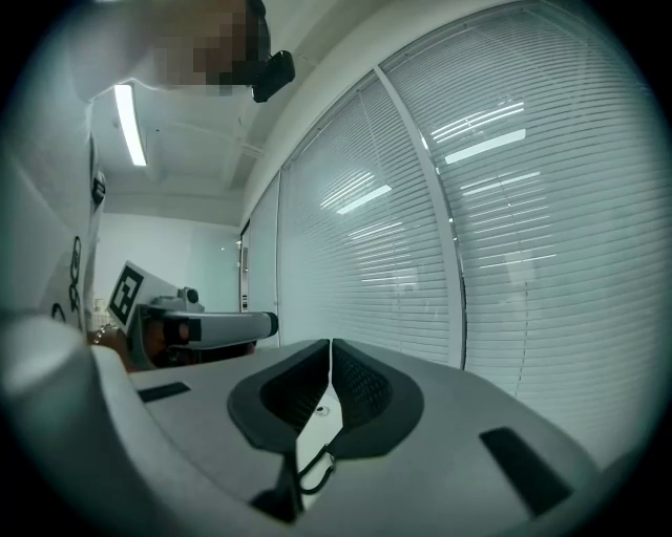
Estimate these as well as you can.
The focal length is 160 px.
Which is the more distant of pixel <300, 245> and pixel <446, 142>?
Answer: Looks like pixel <300, 245>.
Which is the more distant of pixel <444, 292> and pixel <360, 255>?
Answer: Looks like pixel <360, 255>.
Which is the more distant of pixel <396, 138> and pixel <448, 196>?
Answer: Looks like pixel <396, 138>.
